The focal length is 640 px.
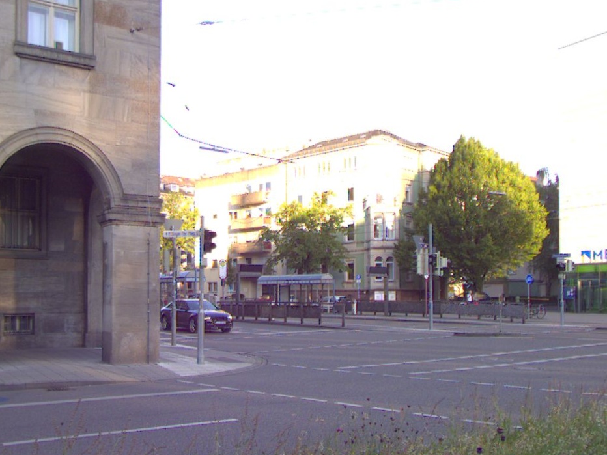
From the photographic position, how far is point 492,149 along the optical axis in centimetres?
6402

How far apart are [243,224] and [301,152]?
11.4m

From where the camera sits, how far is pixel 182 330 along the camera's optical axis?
26671mm

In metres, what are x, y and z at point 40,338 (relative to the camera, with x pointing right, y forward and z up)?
(-7.08, 16.41, -2.86)

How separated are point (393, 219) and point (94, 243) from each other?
49.4 meters

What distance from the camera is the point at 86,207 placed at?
17336 millimetres

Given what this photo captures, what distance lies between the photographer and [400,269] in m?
66.7

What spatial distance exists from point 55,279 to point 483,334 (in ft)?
48.1

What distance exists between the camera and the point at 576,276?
178ft

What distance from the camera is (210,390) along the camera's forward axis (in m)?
10.7

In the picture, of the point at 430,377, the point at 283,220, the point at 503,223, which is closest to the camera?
the point at 430,377

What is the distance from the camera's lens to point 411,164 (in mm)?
69651

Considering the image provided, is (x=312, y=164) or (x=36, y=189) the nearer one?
(x=36, y=189)

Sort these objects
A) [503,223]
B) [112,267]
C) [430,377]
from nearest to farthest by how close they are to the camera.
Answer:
[430,377] → [112,267] → [503,223]

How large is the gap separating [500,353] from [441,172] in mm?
43654

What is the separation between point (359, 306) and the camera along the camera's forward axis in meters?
47.5

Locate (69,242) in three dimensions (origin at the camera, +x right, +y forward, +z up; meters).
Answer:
(-6.49, 17.12, -0.39)

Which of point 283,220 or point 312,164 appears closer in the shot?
point 283,220

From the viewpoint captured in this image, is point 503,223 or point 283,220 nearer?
point 503,223

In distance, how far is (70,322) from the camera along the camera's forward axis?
55.7 ft

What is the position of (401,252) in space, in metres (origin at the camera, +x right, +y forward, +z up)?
(8.64, 59.40, -2.25)

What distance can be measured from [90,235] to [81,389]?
7.50 m

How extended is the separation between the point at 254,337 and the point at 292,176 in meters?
49.6
